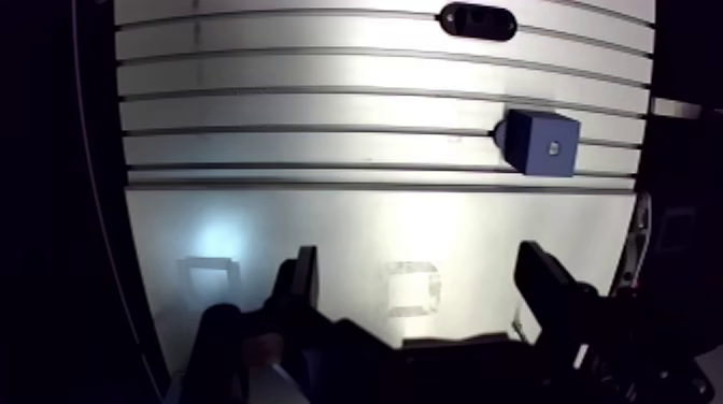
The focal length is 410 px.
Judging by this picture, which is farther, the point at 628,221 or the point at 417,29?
the point at 628,221

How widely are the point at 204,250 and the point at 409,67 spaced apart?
0.38 meters

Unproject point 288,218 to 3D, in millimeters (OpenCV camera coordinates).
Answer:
(-77, 17, 555)

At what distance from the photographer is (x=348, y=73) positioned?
497mm

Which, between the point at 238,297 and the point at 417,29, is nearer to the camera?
the point at 417,29

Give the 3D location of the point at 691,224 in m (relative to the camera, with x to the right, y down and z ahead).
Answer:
(1.910, 0.098, 1.691)

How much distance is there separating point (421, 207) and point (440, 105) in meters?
0.14

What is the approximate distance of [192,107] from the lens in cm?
50.5

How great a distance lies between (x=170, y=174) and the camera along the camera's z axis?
1.766 ft

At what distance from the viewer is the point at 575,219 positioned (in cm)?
57.1

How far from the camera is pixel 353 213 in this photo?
555 mm

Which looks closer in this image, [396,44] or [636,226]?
[396,44]

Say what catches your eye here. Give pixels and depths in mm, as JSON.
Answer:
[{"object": "slotted aluminium table", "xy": [322, 106], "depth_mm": 512}, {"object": "small blue cube-shaped block", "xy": [542, 141], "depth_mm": 461}, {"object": "black oval holder", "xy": [476, 20], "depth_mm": 454}]

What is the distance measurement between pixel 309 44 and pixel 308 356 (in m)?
0.45

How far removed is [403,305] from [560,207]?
0.925ft

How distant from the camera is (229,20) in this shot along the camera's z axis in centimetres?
46.7

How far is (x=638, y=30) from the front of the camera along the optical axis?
469 mm

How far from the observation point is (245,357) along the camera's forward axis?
0.383ft
